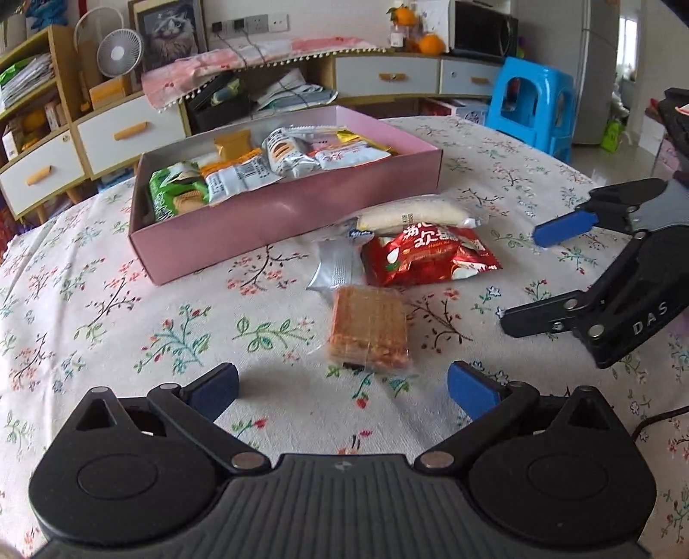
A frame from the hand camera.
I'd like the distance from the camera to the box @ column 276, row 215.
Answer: 21.1 centimetres
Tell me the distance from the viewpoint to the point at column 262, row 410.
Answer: 13.7 centimetres
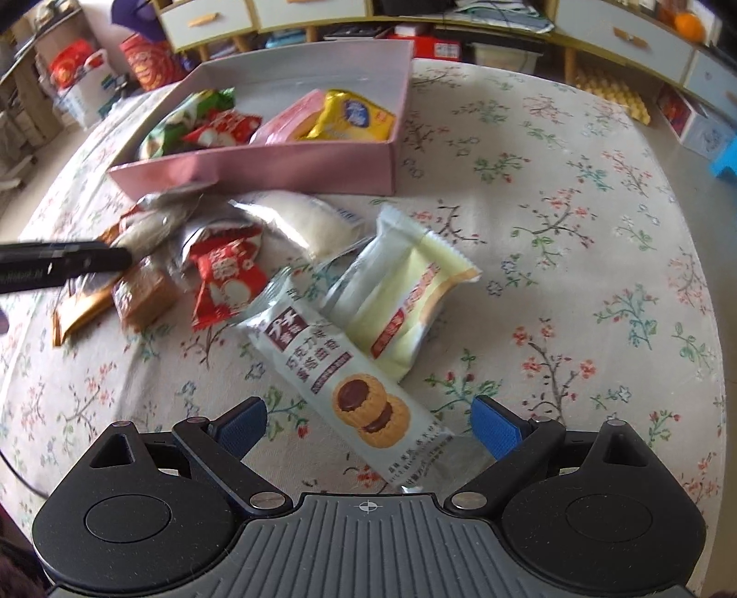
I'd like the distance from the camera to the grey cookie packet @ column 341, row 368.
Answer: 14.8 centimetres
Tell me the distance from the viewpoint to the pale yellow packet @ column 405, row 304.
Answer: 17.1 centimetres
